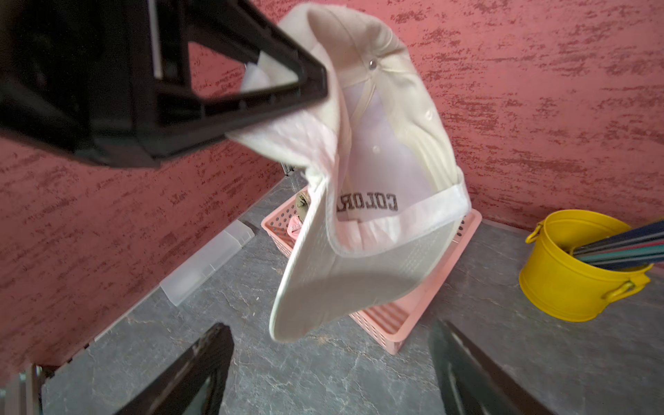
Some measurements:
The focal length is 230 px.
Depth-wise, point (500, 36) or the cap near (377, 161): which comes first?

cap near (377, 161)

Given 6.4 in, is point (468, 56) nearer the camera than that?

nope

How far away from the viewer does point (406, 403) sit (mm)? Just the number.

302

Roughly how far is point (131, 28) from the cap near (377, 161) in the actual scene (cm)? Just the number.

15.2

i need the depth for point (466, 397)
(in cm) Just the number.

7.4

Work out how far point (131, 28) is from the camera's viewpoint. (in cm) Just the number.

6.2

